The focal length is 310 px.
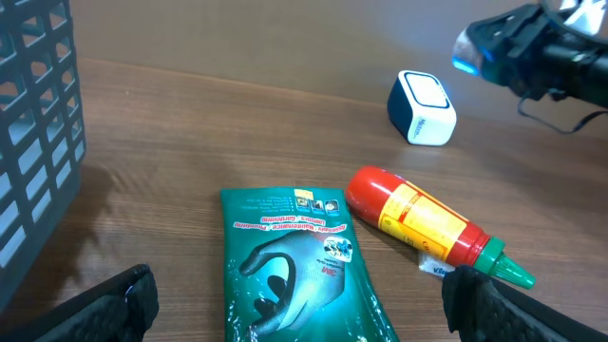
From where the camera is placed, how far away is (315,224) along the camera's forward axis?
1.026 ft

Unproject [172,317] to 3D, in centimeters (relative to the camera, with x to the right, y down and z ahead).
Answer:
(-10.0, 10.9, 22.9)

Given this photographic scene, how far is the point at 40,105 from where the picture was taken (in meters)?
0.201

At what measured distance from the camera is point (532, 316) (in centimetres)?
6.4

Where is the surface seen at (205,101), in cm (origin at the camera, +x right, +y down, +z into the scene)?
(-16.4, -11.6, 50.3)

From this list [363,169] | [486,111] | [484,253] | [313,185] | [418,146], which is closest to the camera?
[484,253]

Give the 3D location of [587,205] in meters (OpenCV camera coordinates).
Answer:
(0.456, 0.054, 0.494)

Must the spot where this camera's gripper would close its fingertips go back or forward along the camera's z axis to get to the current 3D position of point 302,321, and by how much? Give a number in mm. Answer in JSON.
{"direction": "forward", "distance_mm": 134}

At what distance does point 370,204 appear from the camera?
32.9 cm

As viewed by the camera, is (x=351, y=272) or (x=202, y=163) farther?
(x=202, y=163)

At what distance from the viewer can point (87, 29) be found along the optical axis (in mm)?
515

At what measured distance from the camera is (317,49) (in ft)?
1.867

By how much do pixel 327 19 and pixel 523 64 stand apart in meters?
0.316

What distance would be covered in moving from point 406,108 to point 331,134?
139mm

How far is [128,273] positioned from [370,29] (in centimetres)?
57.6

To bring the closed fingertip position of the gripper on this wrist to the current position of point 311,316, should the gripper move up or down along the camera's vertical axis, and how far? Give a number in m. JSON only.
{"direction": "down", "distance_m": 0.076}

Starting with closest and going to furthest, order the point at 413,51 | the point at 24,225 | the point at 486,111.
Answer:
1. the point at 24,225
2. the point at 413,51
3. the point at 486,111

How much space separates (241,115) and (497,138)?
1.710ft

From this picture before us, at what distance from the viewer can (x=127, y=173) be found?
339 mm

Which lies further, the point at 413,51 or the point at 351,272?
the point at 413,51

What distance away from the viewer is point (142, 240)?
0.907 feet

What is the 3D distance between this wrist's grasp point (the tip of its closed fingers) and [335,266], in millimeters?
190

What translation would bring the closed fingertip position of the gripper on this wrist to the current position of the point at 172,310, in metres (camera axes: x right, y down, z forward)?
(-0.101, 0.072, 0.139)

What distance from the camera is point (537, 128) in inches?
28.64

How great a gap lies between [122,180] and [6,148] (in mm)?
163

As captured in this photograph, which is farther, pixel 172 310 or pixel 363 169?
pixel 363 169

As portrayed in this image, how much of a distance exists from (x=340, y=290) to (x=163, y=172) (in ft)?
0.772
